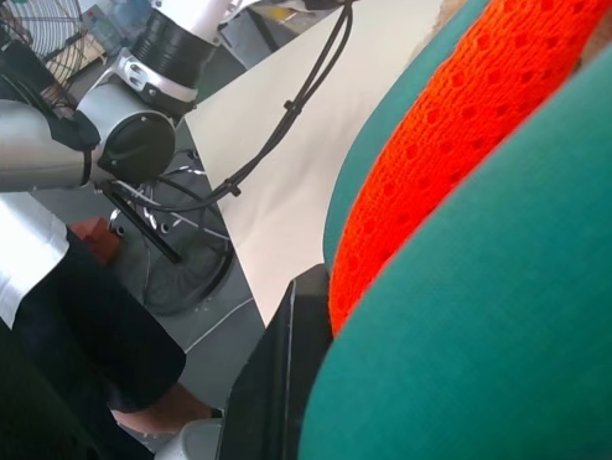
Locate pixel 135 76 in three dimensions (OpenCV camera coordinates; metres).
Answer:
(-0.127, -0.114, 0.368)

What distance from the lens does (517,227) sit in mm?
47

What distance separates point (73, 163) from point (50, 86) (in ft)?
0.200

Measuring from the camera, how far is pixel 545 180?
0.047 metres

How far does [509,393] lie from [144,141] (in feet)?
1.221

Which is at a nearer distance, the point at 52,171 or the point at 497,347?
the point at 497,347

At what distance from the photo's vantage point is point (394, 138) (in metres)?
0.062

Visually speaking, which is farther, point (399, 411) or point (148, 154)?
point (148, 154)

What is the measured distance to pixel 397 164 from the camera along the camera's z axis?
0.061m

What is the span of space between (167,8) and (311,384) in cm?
34.9

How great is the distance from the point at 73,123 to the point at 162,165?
0.072 metres

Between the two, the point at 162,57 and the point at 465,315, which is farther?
the point at 162,57

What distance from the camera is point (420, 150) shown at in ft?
0.198

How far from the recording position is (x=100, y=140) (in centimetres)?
36.4

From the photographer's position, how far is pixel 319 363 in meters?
0.065

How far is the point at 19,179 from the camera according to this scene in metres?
0.334

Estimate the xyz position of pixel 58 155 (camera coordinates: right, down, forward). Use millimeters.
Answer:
(-174, -52, 348)

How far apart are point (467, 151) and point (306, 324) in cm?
3.2

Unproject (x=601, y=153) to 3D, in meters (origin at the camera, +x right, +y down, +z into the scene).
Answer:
(0.028, -0.007, 0.045)

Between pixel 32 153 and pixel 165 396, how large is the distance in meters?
0.717

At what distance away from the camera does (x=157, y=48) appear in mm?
360
